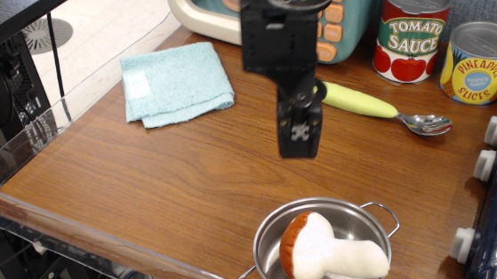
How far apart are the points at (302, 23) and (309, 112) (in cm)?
5.3
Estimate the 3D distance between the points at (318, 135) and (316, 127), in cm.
0.7
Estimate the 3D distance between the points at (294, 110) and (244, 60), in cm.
4.5
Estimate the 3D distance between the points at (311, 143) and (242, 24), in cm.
9.1
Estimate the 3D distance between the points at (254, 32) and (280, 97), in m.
0.092
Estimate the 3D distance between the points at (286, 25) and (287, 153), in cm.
8.9
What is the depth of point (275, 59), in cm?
33.6
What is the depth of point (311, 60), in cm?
33.8
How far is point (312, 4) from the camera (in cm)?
30.6
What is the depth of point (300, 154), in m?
0.371
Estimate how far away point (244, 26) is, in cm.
31.9
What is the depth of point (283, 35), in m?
0.324
